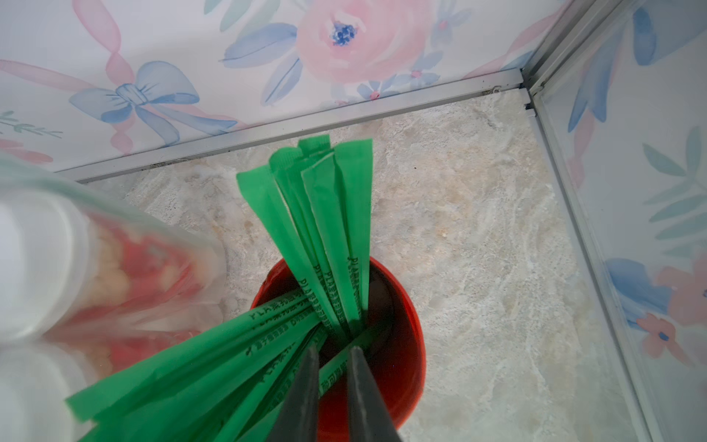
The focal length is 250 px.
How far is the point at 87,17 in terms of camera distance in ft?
0.701

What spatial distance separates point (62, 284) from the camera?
150mm

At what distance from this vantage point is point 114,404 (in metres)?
0.083

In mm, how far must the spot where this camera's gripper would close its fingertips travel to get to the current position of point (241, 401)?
54

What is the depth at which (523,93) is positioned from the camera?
329mm

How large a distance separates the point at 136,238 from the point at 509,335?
1.223 feet

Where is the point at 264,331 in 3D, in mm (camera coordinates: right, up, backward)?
(-40, -57, -136)

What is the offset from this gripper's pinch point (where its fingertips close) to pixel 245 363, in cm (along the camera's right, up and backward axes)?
(-4.5, -1.3, -2.4)

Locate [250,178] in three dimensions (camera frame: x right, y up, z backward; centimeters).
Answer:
(-3.4, 1.5, -9.6)

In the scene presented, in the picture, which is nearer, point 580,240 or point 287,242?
point 287,242

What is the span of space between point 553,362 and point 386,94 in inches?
14.01

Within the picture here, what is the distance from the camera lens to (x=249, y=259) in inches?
12.39

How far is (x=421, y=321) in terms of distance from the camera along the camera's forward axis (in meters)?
0.279

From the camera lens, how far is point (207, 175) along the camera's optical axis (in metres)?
0.345

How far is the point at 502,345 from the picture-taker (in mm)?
266

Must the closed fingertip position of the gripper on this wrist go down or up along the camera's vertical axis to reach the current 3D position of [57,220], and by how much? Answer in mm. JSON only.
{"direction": "up", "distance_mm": 51}

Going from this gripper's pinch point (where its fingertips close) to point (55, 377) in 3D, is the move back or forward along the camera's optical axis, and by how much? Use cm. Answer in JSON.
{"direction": "forward", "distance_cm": 3.9}

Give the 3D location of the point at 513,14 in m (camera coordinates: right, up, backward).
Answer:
(0.193, 0.210, -0.270)

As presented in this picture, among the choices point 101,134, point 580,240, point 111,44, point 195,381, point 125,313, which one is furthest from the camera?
point 101,134

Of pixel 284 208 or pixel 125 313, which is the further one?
pixel 125 313

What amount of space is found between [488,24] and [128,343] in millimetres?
450

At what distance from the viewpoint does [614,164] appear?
0.884 feet

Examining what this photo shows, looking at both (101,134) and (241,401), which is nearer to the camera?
(241,401)

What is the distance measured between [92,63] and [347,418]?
377 millimetres

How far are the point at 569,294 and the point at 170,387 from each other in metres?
0.360

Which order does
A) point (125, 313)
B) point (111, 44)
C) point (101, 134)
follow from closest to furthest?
point (125, 313)
point (111, 44)
point (101, 134)

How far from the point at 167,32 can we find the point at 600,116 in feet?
1.520
